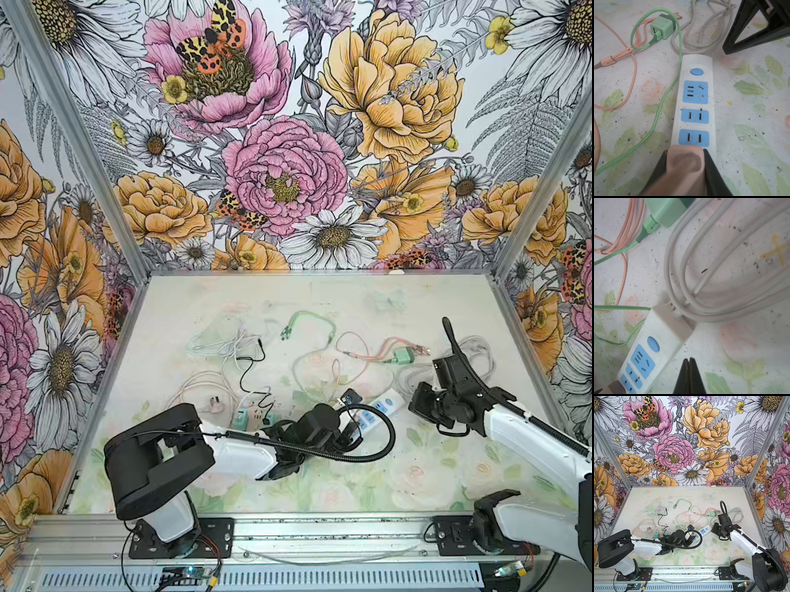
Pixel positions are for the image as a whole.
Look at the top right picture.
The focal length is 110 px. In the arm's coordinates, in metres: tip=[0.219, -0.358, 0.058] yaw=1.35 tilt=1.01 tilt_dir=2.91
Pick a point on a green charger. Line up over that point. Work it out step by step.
Green charger: pixel (661, 28)
Where the gripper would land: (684, 158)
Error right in the picture ≈ -0.046 m
Error up in the picture ≈ 0.227 m
Picture right, in the arm's axes = (cos(yaw), sin(yaw)) = (cos(1.35), sin(1.35)) = (0.219, 0.976)
Picture up, in the arm's axes = (-sin(yaw), cos(yaw)) = (-0.976, 0.219)
Move = error right × picture right + error up × picture up = -0.046 × (0.219, 0.976) + 0.227 × (-0.976, 0.219) = (-0.232, 0.005) m
Goal = tip + move = (0.219, -0.358) + (-0.232, 0.005) = (-0.013, -0.353) m
Length of the move = √((-0.232)² + 0.005²) = 0.232 m
Lined up already (within 0.02 m)? 0.232 ≥ 0.02, so no
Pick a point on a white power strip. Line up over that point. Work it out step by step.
White power strip: pixel (695, 105)
Where the gripper would land: (684, 158)
Error right in the picture ≈ 0.015 m
Error up in the picture ≈ 0.058 m
Picture right, in the arm's axes = (cos(yaw), sin(yaw)) = (cos(1.35), sin(1.35)) = (0.219, 0.976)
Picture up, in the arm's axes = (-sin(yaw), cos(yaw)) = (-0.976, 0.219)
Move = error right × picture right + error up × picture up = 0.015 × (0.219, 0.976) + 0.058 × (-0.976, 0.219) = (-0.053, 0.027) m
Goal = tip + move = (0.219, -0.358) + (-0.053, 0.027) = (0.166, -0.331) m
Length of the move = √((-0.053)² + 0.027²) = 0.059 m
Lined up already (within 0.02 m)? 0.059 ≥ 0.02, so no
